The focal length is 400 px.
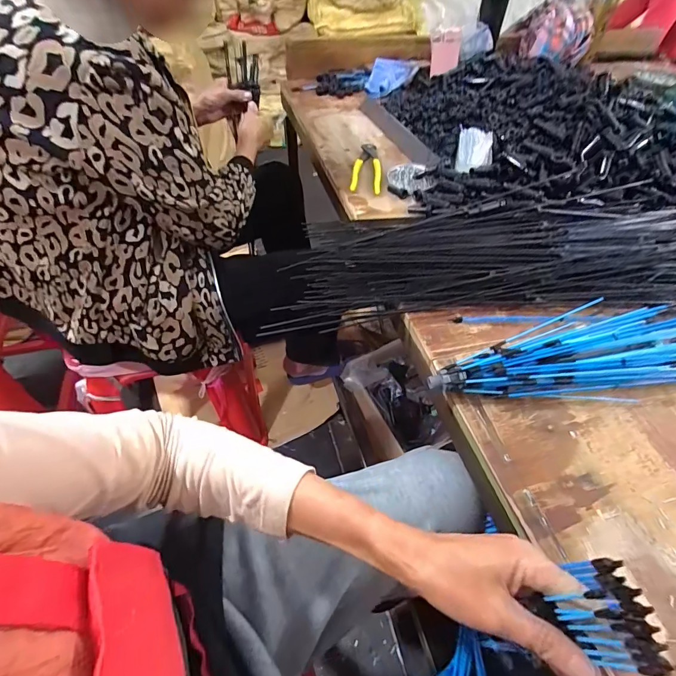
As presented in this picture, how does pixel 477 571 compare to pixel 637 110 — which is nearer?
pixel 477 571

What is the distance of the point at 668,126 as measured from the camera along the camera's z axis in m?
0.746

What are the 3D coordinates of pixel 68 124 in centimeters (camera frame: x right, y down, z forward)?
(-33.2, -26.3, 49.8)

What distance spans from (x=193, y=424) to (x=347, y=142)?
0.673m

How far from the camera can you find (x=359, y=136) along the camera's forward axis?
0.826 metres

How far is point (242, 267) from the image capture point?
76.5 cm

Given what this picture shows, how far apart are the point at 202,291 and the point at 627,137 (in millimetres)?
792

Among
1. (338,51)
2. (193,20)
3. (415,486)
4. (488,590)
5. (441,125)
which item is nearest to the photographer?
(488,590)

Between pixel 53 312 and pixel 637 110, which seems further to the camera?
pixel 637 110

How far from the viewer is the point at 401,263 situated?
54.1cm

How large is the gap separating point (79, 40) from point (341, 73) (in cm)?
69.6

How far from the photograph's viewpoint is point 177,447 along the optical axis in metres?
0.353

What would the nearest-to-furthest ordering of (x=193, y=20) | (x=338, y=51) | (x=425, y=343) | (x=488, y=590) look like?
(x=488, y=590) < (x=425, y=343) < (x=193, y=20) < (x=338, y=51)

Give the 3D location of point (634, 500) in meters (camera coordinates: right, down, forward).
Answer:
(0.277, 0.152, 0.378)

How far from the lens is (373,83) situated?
0.951 meters

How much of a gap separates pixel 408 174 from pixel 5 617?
744mm

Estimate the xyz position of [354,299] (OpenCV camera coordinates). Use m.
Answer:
(0.021, -0.050, 0.528)

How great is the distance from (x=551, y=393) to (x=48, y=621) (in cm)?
45.7

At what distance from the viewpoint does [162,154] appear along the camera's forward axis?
55.7 cm

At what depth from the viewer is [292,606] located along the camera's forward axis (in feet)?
1.331

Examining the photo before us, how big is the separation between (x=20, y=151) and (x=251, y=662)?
644 millimetres

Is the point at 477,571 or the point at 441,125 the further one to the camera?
the point at 441,125

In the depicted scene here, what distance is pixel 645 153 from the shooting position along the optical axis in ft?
2.253
